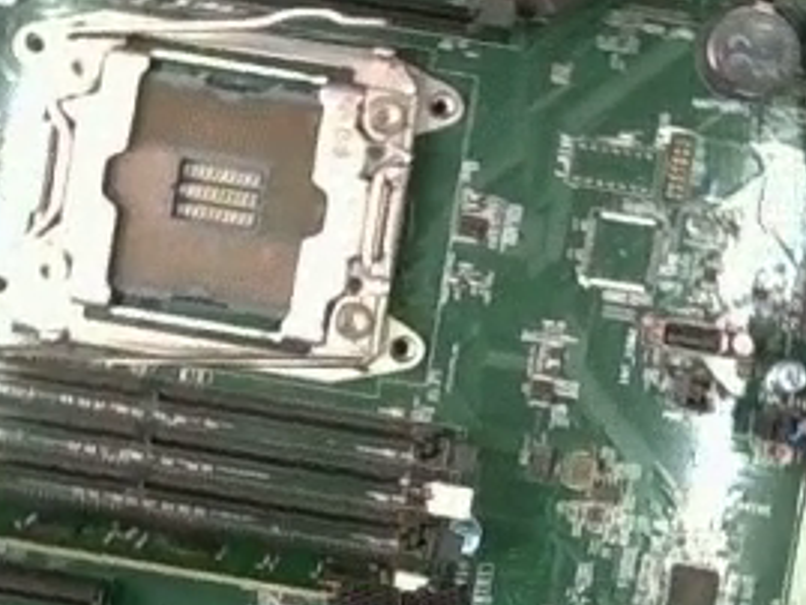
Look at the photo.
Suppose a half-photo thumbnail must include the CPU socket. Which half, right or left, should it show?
left
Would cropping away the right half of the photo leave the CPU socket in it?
yes
